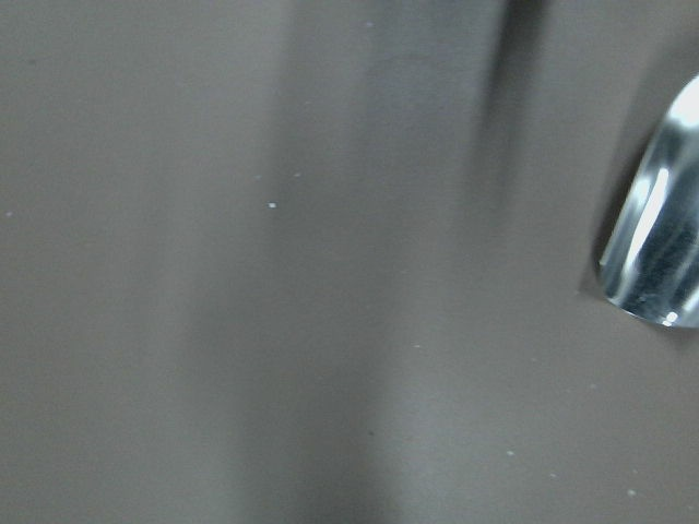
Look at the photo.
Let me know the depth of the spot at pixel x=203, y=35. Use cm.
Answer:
~30.3 cm
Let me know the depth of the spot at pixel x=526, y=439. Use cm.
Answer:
~29.1 cm
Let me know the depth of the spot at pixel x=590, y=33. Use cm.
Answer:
~28.6 cm
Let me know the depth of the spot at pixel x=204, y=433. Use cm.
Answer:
~30.5 cm
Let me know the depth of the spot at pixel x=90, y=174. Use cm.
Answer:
~30.9 cm
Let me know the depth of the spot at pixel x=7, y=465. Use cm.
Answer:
~31.3 cm
